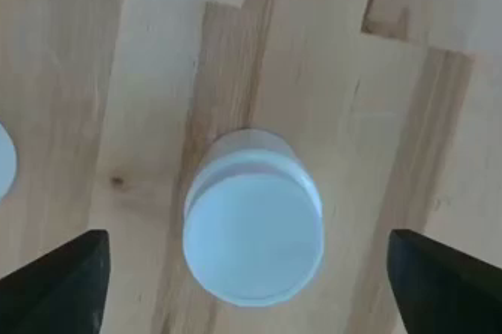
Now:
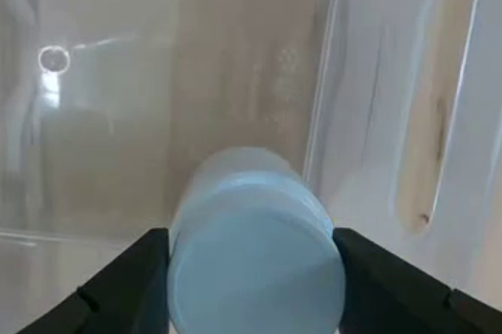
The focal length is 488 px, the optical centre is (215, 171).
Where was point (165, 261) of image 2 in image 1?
on the gripper
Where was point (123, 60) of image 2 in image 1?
out of view
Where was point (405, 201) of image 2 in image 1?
out of view
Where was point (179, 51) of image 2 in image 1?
out of view
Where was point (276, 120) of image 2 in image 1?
out of view
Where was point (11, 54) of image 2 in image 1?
out of view
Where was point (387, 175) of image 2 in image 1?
out of view
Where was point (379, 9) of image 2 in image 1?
out of view
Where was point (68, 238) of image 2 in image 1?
out of view
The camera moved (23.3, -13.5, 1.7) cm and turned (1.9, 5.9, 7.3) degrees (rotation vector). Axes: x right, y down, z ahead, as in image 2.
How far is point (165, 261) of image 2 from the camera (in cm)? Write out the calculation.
In image 1: it moves with the camera, so can't triangulate
Estimated depth ~ 9.2 cm
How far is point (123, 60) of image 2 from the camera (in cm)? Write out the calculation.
In image 1: out of view, so can't triangulate
Estimated depth ~ 16.1 cm
